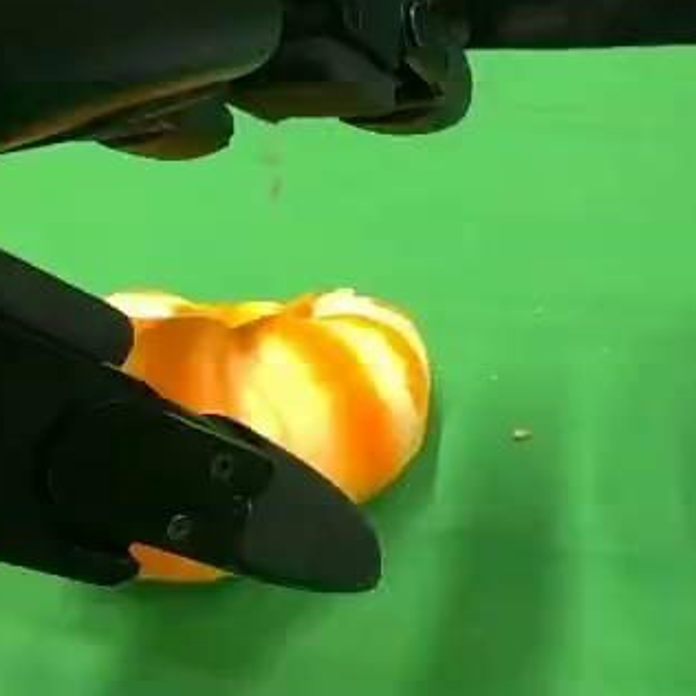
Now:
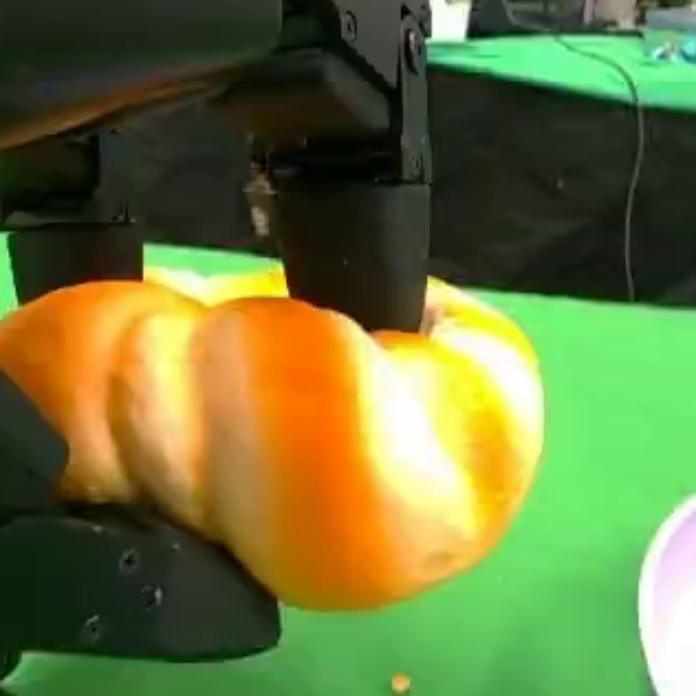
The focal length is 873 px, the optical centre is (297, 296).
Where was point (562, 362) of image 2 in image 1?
[666, 116]
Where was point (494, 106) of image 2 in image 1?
out of view
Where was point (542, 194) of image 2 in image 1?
out of view
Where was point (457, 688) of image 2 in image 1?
[569, 439]
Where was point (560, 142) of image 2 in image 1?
out of view
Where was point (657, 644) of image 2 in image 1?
out of view
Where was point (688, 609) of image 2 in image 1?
out of view
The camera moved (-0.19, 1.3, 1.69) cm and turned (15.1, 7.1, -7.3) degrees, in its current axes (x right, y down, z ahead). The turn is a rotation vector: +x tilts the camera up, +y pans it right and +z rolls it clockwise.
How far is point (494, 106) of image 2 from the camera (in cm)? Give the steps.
Match in image 1: out of view, so can't triangulate
Estimated depth: about 82.8 cm
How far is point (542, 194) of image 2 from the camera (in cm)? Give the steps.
Match in image 1: out of view, so can't triangulate
Estimated depth: about 84.8 cm
